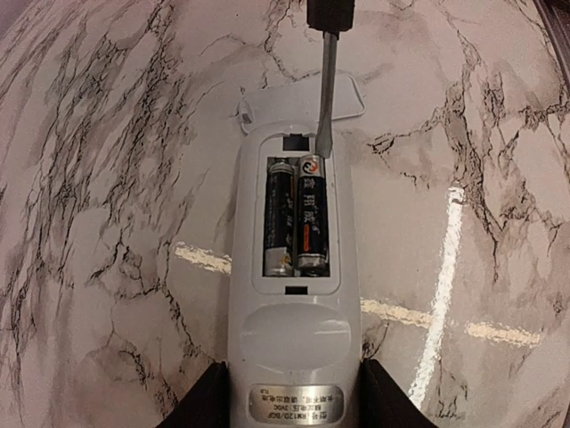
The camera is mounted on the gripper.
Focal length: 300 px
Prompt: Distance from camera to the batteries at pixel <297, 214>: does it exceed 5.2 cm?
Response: yes

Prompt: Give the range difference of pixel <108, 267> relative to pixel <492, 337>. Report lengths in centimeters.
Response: 2.8 cm

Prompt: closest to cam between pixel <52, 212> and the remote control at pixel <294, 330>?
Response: the remote control at pixel <294, 330>

